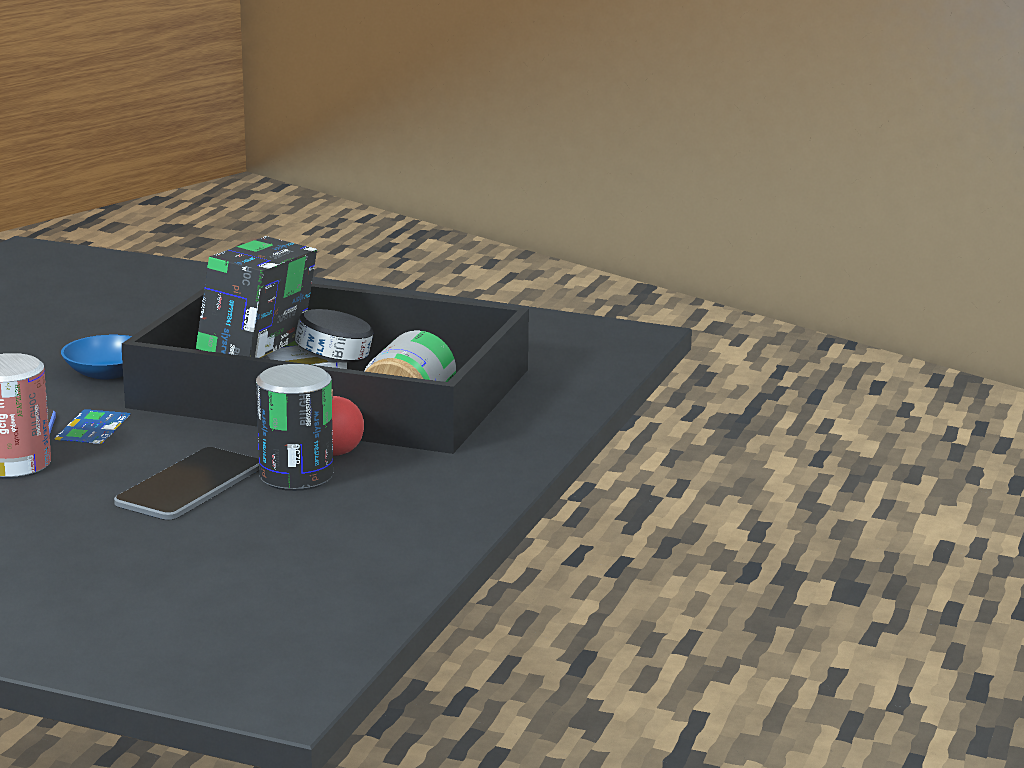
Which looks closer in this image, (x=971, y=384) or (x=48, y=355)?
(x=48, y=355)

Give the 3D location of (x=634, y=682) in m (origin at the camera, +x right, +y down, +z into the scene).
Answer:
(0.187, 0.456, 3.056)

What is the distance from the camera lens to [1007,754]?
113.27 inches

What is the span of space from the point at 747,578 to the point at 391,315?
1.260 metres

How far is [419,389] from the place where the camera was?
2.064 meters

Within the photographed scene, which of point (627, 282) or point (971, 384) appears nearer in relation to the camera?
point (971, 384)

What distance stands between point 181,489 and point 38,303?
0.637 m

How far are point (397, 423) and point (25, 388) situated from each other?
38.0 cm

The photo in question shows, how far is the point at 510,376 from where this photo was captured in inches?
88.35

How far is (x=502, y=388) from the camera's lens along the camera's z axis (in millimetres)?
2220

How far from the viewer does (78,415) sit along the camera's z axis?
7.089 ft

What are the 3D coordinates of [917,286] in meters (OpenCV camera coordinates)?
(0.882, -0.212, 4.347)

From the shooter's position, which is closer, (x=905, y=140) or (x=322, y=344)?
(x=322, y=344)

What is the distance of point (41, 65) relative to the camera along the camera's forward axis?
5159 millimetres

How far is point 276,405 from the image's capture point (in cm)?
195.2

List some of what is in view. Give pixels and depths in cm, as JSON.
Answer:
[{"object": "box", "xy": [255, 297], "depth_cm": 213.8}, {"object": "can", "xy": [334, 335], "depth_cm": 221.6}]

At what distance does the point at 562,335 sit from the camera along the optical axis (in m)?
2.421

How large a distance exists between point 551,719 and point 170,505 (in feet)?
3.792
